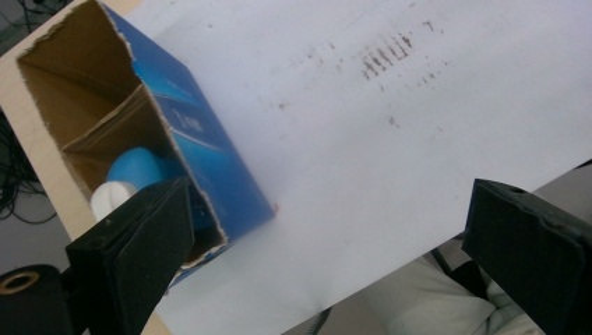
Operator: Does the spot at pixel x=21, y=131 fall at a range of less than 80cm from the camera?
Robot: Yep.
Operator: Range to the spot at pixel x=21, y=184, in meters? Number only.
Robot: 1.221
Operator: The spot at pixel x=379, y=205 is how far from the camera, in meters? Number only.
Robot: 0.386
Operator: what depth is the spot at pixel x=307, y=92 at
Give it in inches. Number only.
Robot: 15.8
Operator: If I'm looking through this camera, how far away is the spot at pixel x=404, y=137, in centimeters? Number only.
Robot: 38.4
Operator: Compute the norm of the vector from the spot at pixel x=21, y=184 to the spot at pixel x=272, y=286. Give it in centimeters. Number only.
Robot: 136.2
